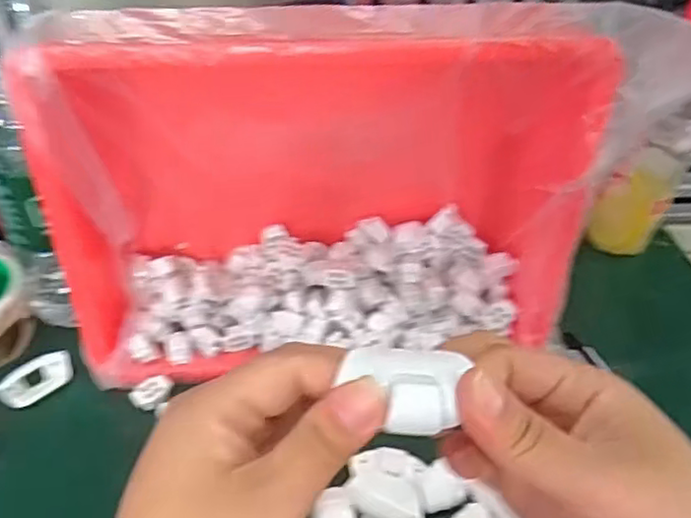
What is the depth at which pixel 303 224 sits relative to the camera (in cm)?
52.2

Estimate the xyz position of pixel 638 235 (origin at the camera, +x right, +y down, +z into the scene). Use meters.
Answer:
(0.268, -0.021, 0.605)

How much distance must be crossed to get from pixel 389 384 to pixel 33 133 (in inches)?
10.80

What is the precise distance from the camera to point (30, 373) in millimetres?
486

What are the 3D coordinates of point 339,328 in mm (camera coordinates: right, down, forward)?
(-5, 53, 489)

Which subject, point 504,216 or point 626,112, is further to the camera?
point 504,216

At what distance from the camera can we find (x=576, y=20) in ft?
1.212

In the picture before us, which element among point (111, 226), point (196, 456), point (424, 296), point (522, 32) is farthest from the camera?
point (424, 296)

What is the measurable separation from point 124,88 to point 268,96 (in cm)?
8.4

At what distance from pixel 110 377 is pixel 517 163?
0.337m

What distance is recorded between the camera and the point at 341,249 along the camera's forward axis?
1.678ft

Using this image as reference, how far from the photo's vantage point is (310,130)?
431 millimetres

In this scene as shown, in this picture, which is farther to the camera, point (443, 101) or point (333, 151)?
point (333, 151)

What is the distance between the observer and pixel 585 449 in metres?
0.206

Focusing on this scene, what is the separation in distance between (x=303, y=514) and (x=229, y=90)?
0.841 ft

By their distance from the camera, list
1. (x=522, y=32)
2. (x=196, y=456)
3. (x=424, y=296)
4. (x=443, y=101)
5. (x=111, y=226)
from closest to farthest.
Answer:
1. (x=196, y=456)
2. (x=522, y=32)
3. (x=443, y=101)
4. (x=111, y=226)
5. (x=424, y=296)

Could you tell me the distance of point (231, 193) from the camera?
1.599 ft

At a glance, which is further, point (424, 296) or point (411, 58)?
point (424, 296)

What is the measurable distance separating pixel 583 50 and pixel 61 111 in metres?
0.292

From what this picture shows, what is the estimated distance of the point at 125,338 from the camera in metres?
0.477

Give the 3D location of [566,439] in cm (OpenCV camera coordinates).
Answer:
(7.0, 5.7, 20.8)

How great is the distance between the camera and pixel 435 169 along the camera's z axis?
476 mm

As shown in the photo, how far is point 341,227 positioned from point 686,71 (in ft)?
0.847
